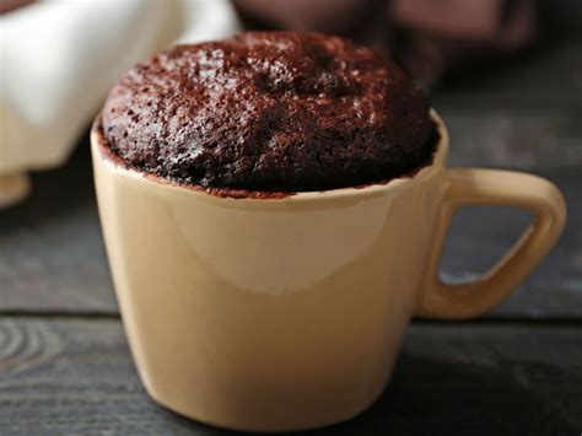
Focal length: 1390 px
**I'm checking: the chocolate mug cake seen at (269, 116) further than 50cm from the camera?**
nope

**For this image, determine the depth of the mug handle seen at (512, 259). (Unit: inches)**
About 15in.

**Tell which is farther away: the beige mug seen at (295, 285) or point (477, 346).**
point (477, 346)

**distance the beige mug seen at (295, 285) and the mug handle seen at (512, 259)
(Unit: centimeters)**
I get 7cm.

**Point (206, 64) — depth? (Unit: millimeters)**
Looks like 351mm.

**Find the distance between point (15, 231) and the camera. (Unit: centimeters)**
Approximately 46cm.

